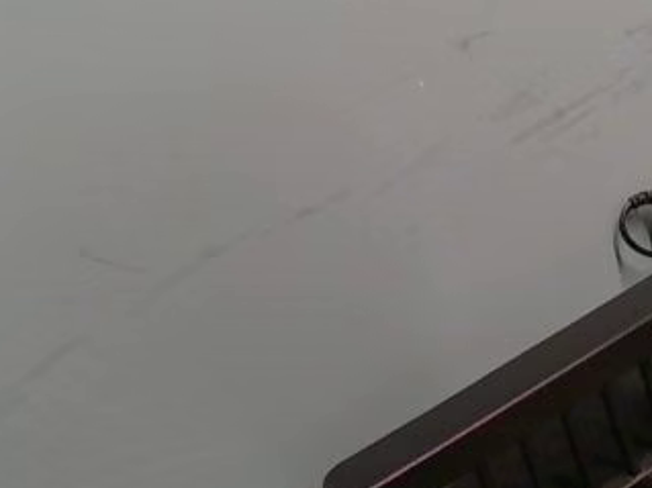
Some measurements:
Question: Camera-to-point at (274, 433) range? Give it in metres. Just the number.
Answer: 0.452

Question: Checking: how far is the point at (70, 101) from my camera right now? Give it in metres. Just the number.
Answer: 0.376

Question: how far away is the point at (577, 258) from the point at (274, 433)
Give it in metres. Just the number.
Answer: 0.211

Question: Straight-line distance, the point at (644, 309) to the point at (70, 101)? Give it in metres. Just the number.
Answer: 0.293

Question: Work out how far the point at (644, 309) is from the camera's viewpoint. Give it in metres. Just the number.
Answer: 0.397

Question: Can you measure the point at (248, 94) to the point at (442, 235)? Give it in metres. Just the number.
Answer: 0.137

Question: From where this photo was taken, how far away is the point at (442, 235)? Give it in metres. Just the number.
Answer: 0.457

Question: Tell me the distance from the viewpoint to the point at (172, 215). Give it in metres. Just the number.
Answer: 0.404

